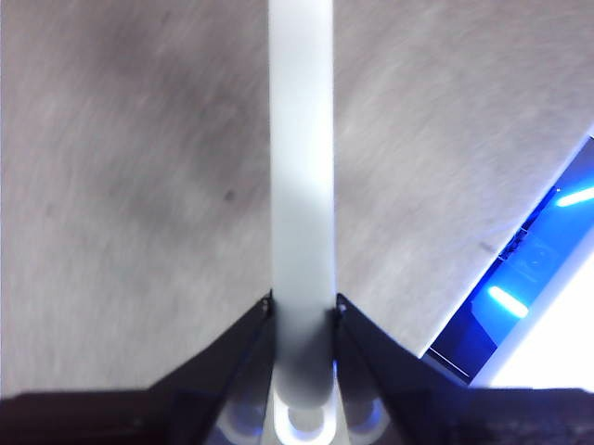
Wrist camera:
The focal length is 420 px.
Prompt: how far away is pixel column 287, row 111 from the camera in this shot
[meters]
Response: It's about 0.112 meters away.

Prompt: Distance of pixel column 535, row 340 from the lens? [meters]
Response: It's roughly 0.248 meters from the lens.

Prompt: Tell me if pixel column 20, row 430 is nearer to the camera than 0.09 meters. (yes/no)
Response: yes

Prompt: In this photo, does pixel column 360, row 413 lie less than 0.04 meters from the point the shot was taken from? (yes/no)
Response: no

Prompt: What depth would a depth sensor at the camera report for pixel column 561, row 350? [meters]
Response: It's 0.246 meters away.

Prompt: Pixel column 20, row 430 from pixel column 287, row 111, distance? [meters]
Response: It's about 0.087 meters.

